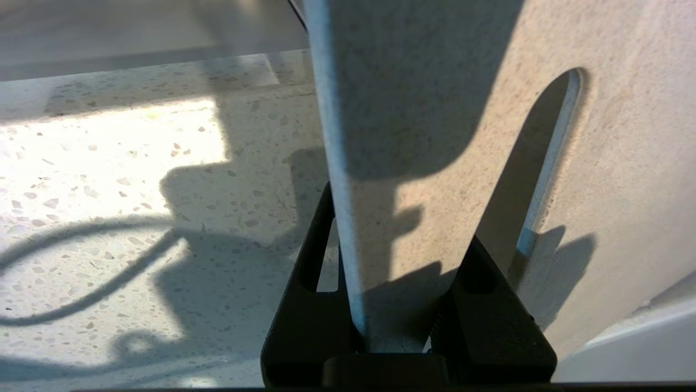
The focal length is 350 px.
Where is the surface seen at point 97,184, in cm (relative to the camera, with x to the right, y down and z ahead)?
(-9.5, -0.5, 13.1)

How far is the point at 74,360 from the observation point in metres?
0.187

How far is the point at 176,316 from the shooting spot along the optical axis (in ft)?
0.605

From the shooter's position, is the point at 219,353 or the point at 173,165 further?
the point at 219,353

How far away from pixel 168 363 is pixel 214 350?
0.028m

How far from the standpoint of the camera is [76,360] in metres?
0.188

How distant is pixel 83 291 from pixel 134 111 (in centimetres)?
9.6

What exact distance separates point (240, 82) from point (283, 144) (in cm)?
2.7

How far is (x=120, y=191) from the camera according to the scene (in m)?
0.135

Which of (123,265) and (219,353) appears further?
(219,353)

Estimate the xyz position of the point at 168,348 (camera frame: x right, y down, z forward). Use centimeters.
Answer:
(-10.3, 8.6, 19.9)

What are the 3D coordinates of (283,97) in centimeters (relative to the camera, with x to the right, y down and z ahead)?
(-2.4, -3.7, 12.9)

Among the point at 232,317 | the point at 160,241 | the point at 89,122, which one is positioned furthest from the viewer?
the point at 232,317

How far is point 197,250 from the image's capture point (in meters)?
0.161

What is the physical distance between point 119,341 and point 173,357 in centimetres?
3.2

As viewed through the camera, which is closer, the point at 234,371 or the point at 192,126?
the point at 192,126

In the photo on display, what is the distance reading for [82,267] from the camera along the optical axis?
0.497 ft

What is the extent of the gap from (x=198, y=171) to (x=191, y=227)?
29 millimetres

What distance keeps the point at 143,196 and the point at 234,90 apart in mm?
57

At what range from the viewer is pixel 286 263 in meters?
0.179

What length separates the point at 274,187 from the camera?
5.88 inches

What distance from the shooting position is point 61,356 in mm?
184

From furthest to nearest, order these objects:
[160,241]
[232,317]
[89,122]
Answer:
[232,317] > [160,241] > [89,122]
